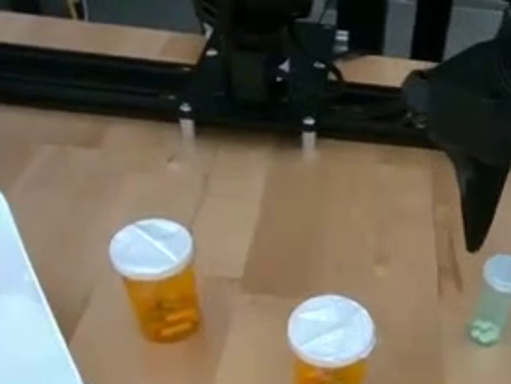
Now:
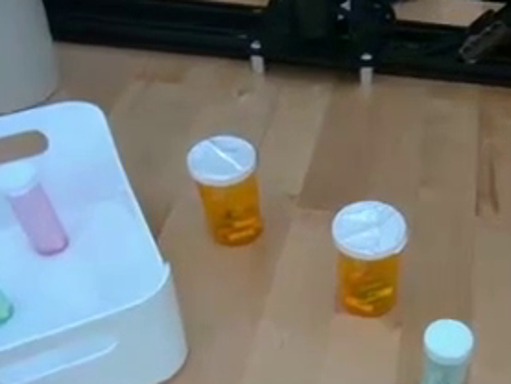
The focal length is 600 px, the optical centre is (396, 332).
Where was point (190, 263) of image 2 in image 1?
[114, 367]
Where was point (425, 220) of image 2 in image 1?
[386, 305]
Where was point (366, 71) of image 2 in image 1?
[308, 135]
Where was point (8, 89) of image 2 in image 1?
out of view
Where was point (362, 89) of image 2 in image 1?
[305, 155]
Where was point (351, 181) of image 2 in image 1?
[299, 261]
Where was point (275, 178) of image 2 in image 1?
[213, 260]
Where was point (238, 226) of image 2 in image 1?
[172, 319]
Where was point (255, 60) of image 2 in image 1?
[185, 123]
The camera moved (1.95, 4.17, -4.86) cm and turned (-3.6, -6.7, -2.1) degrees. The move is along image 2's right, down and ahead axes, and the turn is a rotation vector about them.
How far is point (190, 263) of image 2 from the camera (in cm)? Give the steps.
Same point in image 1: (114, 367)
Lens distortion: small
Without the rotation = (114, 367) rotated by (3.6, 6.7, 2.1) degrees = (195, 320)
Parallax in y = 320 - 263 = 57 px
Pixels from centre = 320 - 332 = -12 px
Depth = (focal length · move down - pixels from centre · move ahead) / parallax = (600 · 4.17 - (-12) · (-4.86)) / 57 = (2502 - 58.32) / 57 = 2443.68 / 57 = 42.9 cm
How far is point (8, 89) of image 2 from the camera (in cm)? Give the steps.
Same point in image 1: out of view, so can't triangulate
Depth by eye ≈ 51.2 cm
